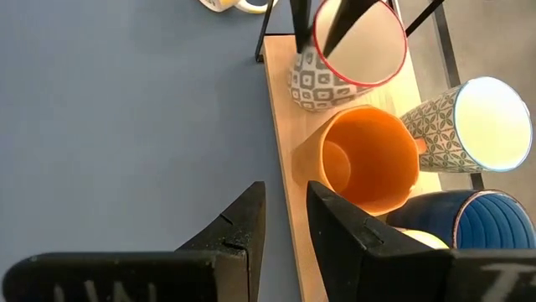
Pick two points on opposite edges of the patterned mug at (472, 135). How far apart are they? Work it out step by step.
Physical span ≈ 7.5 cm
Edge pixels: (454, 87), (486, 170)
Span in pixels = √((486 - 454)² + (170 - 87)²) = 89 px
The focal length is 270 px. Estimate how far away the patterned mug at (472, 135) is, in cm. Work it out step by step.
Depth = focal length · physical span / span in pixels = 270 · 7.5 / 89 = 22.8 cm
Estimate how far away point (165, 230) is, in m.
0.301
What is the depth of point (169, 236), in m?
0.301
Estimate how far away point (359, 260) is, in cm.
6.0
